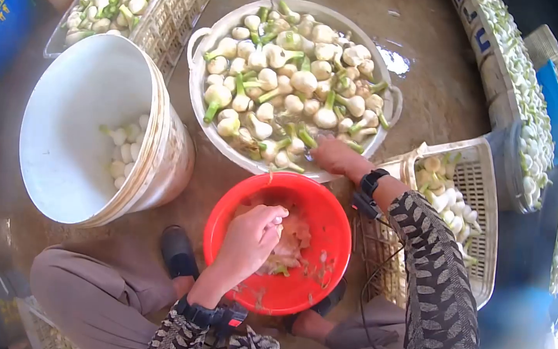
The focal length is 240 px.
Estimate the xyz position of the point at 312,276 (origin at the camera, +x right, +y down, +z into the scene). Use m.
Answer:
(0.077, 0.240, 0.522)

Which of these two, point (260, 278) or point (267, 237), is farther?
point (260, 278)

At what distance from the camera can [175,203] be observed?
2.053ft

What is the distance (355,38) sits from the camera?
594 mm

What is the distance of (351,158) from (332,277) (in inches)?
9.86

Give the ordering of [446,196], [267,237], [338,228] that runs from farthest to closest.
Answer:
1. [446,196]
2. [338,228]
3. [267,237]

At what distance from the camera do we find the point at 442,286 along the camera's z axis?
0.21 m

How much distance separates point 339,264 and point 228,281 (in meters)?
0.27

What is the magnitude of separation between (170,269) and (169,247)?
0.06 metres

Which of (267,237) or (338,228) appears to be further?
(338,228)

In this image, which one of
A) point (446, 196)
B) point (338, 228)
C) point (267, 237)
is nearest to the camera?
point (267, 237)

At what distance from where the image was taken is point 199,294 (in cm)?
28.3

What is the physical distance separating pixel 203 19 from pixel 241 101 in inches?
17.15

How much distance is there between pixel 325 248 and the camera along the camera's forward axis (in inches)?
21.35

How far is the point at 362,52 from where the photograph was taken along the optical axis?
22.20 inches

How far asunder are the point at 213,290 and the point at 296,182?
262 millimetres

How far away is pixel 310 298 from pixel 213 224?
24.7 centimetres

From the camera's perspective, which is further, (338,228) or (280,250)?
(280,250)

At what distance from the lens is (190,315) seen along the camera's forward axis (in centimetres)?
27.2

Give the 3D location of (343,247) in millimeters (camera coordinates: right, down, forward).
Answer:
(133, 153, 467)

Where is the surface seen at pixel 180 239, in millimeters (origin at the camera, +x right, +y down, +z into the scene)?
(-272, 181, 603)

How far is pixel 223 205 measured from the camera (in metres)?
0.43

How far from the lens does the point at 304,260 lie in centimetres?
58.8
